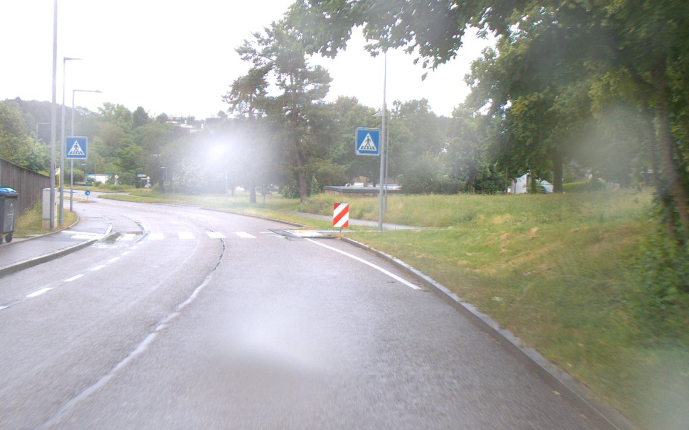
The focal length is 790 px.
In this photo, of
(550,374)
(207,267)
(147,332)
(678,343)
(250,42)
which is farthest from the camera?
(250,42)

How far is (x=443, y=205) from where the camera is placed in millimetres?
36077

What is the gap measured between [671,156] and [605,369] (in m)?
4.70

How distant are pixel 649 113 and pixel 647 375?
13.2 ft

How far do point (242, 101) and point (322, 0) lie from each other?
65.6 m

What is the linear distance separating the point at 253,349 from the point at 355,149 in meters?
17.6

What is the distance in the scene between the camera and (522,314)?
8.73 m

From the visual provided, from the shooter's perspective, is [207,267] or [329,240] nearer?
[207,267]

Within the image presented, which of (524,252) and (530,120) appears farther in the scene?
(530,120)

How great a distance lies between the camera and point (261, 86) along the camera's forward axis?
79.6m

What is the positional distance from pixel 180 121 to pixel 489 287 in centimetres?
2222

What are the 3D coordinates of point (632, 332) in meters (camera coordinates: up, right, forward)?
(-1.06, 2.73, 7.46)

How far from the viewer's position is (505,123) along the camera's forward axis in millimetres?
49913

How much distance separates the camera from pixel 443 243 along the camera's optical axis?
2084cm

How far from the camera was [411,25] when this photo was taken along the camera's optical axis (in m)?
10.5

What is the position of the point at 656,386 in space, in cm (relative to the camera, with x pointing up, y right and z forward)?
(-116, 220, 557)

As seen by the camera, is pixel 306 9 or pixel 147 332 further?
pixel 306 9

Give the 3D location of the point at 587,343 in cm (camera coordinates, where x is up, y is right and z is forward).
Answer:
(-110, 217, 704)

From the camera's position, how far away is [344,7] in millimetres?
10453

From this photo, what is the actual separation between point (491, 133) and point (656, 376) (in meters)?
43.9

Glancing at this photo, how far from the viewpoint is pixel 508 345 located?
7.79 m

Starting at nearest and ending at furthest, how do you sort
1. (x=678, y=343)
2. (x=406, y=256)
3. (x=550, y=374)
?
(x=550, y=374)
(x=678, y=343)
(x=406, y=256)

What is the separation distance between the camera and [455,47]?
11.0 meters
